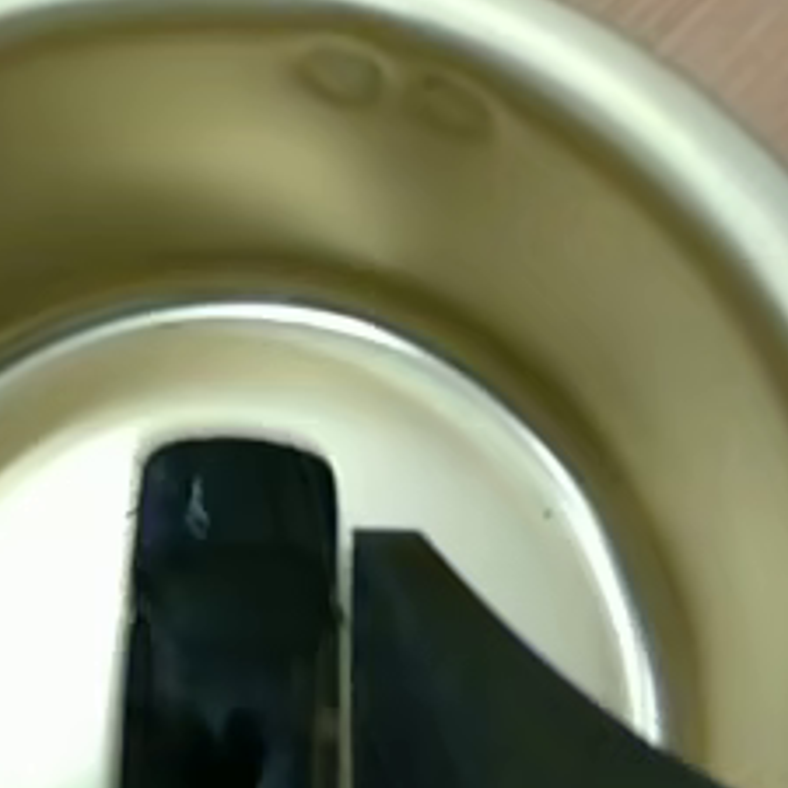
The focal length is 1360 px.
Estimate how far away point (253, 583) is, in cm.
11.6
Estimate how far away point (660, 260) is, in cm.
13.6
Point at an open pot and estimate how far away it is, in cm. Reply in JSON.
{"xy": [684, 271], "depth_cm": 13.4}
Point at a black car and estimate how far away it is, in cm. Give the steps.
Position in the image: (229, 730)
Endpoints: (121, 720), (338, 735)
Size in the image = sqrt((338 - 121)^2 + (735 - 720)^2) = 218 px
Physical size: about 1.8 cm
Distance = focal length * physical size / size in the image = 1360 * 1.8 / 218 = 11.2 cm
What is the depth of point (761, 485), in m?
0.129
